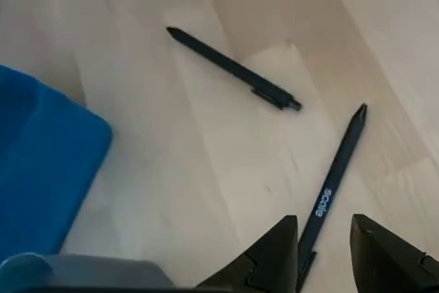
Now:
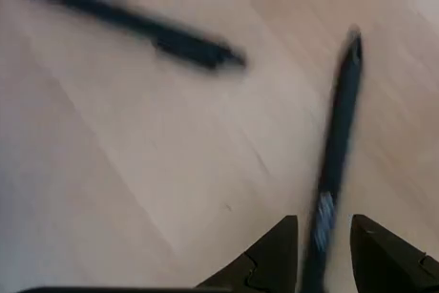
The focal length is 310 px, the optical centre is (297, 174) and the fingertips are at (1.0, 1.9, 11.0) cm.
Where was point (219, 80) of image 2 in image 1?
[283, 115]
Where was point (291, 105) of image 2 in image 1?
[320, 136]
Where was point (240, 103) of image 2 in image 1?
[291, 130]
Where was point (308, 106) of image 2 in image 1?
[330, 138]
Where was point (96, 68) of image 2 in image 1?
[214, 96]
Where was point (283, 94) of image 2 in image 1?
[317, 129]
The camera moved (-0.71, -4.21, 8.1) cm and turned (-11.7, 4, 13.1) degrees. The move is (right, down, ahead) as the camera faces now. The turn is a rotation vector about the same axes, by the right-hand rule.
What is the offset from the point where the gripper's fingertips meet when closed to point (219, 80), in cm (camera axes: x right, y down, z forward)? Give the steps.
Same point in image 1: (283, 115)
Lens distortion: small
With the camera's turn undone = (283, 115) rotated by (11.7, -4, -13.1) degrees = (238, 53)
Parallax in y = 53 - 80 = -27 px
Pixels from centre = 53 - 174 = -121 px
Depth = (focal length · move down - pixels from centre · move ahead) / parallax = (310 · (-4.21) - (-121) · 8.1) / (-27) = (-1305.1 - (-980.1)) / (-27) = -325 / (-27) = 12.0 cm
Right of the camera = (x - centre x) · depth / focal length = (219 - 297) · 12.0 / 310 = -3.0 cm
Down from the camera = (y - centre y) · depth / focal length = (80 - 174) · 12.0 / 310 = -3.6 cm
From the fingertips = (right, down, depth) - fingertips = (-3.0, -3.6, 12.0) - (1.0, 1.9, 11.0) = (-4.0, -5.5, 1.0) cm
Between the fingers? no
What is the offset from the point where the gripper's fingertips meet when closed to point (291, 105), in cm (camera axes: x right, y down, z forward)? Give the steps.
Same point in image 1: (320, 136)
Lens distortion: small
With the camera's turn undone = (320, 136) rotated by (11.7, -4, -13.1) degrees = (282, 68)
Parallax in y = 68 - 105 = -37 px
Pixels from centre = 68 - 174 = -106 px
Depth = (focal length · move down - pixels from centre · move ahead) / parallax = (310 · (-4.21) - (-106) · 8.1) / (-37) = (-1305.1 - (-858.6)) / (-37) = -446.5 / (-37) = 12.1 cm
Right of the camera = (x - centre x) · depth / focal length = (291 - 297) · 12.1 / 310 = -0.2 cm
Down from the camera = (y - centre y) · depth / focal length = (105 - 174) · 12.1 / 310 = -2.7 cm
From the fingertips = (right, down, depth) - fingertips = (-0.2, -2.7, 12.1) - (1.0, 1.9, 11.0) = (-1.2, -4.6, 1.1) cm
Between the fingers? no
